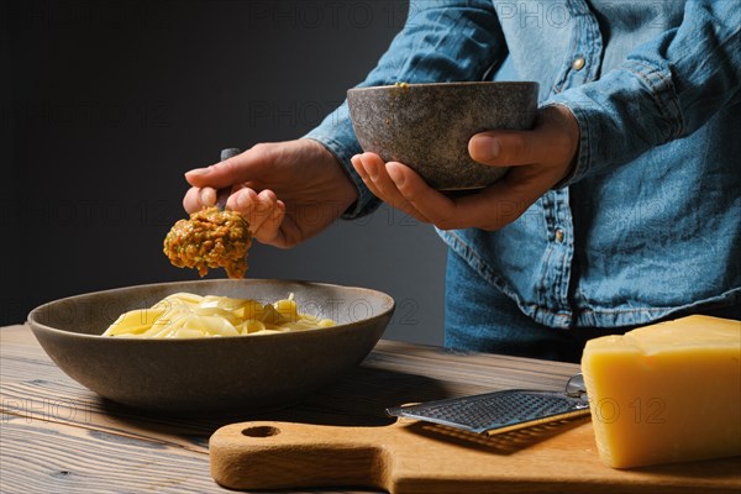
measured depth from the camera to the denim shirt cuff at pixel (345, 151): 113.6 centimeters
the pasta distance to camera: 94.4 centimeters
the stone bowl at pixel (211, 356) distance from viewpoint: 84.0 centimeters
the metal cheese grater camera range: 82.6 centimeters
